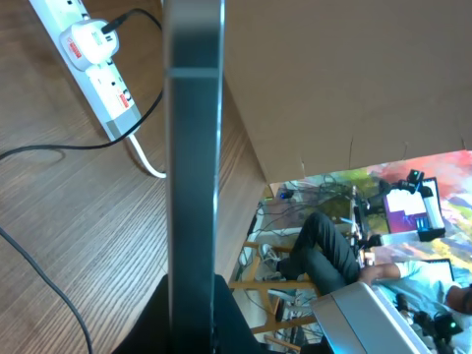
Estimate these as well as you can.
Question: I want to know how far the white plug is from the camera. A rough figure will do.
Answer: Roughly 37 centimeters.

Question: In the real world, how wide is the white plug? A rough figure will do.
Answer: roughly 6 centimeters

